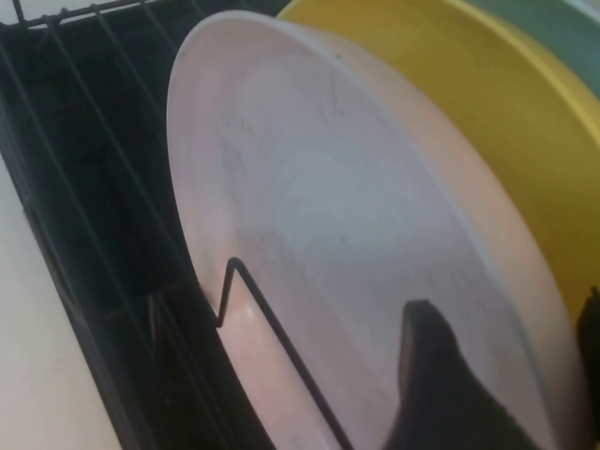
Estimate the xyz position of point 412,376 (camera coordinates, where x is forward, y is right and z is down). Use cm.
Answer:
(8.3, 1.8, 2.1)

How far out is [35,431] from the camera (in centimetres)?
25.4

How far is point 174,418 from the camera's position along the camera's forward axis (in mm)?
250

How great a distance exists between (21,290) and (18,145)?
0.271 feet

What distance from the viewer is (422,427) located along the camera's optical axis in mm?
69

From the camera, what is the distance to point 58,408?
262mm

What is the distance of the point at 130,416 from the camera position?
0.250m

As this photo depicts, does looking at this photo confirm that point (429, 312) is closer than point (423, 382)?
No

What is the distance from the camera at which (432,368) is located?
0.085 meters

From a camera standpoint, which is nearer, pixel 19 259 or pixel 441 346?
pixel 441 346

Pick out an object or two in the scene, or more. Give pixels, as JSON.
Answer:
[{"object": "pink plate", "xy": [319, 207]}, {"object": "yellow plate", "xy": [487, 104]}]

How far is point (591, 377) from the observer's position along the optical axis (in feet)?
0.361

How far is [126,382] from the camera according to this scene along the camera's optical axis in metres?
0.256

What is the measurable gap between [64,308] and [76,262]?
2.6 centimetres

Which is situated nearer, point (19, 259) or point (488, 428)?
point (488, 428)

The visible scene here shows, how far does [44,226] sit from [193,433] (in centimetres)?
13.6

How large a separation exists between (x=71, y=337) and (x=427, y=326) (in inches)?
8.97

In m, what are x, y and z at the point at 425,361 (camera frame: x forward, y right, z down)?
(0.087, 0.020, 0.020)
